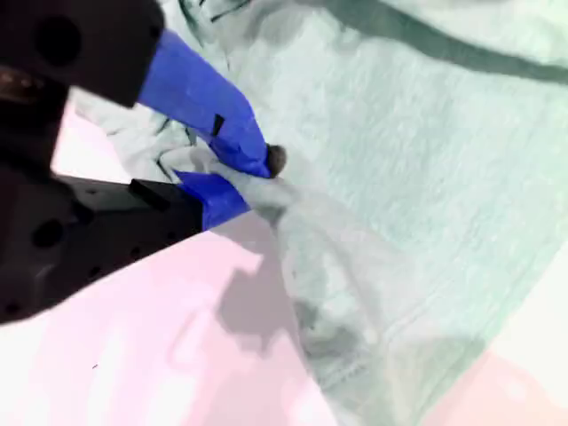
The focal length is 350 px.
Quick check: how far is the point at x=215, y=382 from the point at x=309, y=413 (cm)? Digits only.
4.5
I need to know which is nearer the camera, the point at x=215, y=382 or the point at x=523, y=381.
point at x=523, y=381
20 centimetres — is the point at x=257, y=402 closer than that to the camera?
yes
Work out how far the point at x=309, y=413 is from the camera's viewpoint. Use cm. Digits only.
12.2
